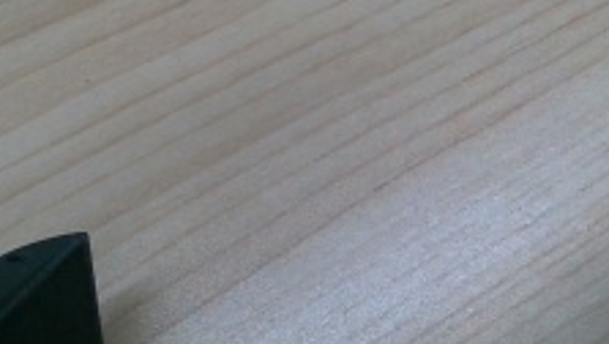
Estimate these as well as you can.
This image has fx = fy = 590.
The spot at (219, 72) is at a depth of 11.7 cm.
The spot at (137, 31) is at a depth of 12.2 cm.
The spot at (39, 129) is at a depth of 11.0 cm.
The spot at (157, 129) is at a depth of 11.1 cm.
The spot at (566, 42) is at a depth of 12.1 cm.
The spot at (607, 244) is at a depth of 9.7 cm.
